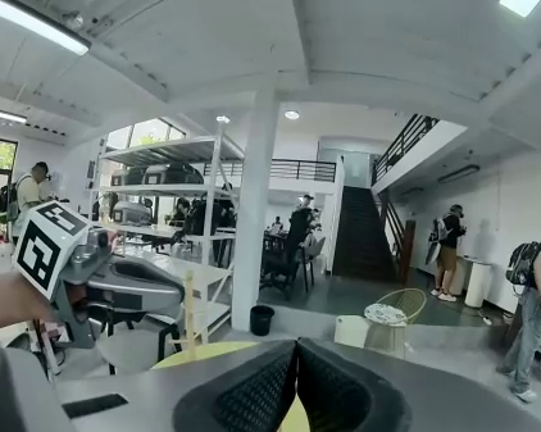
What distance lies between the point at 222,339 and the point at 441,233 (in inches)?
139.15

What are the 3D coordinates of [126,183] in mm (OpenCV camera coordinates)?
(-1758, -424, 2151)

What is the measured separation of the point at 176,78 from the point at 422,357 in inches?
171.83

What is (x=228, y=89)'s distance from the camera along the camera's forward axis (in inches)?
85.73

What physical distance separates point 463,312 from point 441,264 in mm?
945

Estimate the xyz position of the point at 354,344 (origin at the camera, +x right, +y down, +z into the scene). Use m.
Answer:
(0.724, 1.133, 1.383)

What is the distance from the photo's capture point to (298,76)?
193.2 centimetres

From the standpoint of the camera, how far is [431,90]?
1.509m

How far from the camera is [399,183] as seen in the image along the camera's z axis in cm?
435.7

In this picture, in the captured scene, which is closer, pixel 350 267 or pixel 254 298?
pixel 254 298

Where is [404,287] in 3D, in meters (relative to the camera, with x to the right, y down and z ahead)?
(2.365, 1.242, 2.783)

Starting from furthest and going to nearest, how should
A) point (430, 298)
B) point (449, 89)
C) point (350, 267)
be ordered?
point (350, 267) → point (430, 298) → point (449, 89)

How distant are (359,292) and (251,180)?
217.5 centimetres

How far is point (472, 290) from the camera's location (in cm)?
188.2

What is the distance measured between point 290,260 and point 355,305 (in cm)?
100.8

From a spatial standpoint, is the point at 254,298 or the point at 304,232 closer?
the point at 254,298

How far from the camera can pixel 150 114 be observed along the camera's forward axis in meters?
2.611

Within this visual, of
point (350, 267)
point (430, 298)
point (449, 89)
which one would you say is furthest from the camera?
point (350, 267)

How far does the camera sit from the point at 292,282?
280.0 cm

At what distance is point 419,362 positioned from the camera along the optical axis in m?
1.248

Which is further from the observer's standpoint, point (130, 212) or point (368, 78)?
point (130, 212)

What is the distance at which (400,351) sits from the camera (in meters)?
1.440

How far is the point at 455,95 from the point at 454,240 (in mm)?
2213
